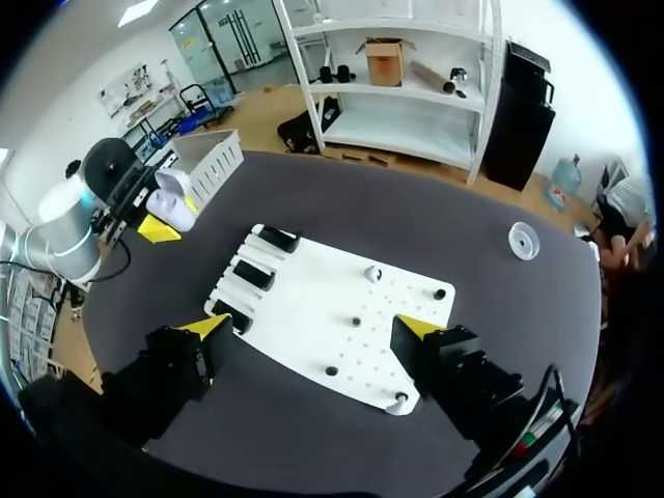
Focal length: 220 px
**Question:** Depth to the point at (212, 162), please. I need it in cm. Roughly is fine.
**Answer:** 38 cm

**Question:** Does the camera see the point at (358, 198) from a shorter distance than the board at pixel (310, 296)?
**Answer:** nope

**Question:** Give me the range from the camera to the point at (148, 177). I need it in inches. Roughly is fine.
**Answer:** 7 in

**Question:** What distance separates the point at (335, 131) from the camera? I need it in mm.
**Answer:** 1506 mm

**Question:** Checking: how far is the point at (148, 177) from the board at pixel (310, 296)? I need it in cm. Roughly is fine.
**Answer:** 24 cm

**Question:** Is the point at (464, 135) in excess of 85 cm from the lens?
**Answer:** yep

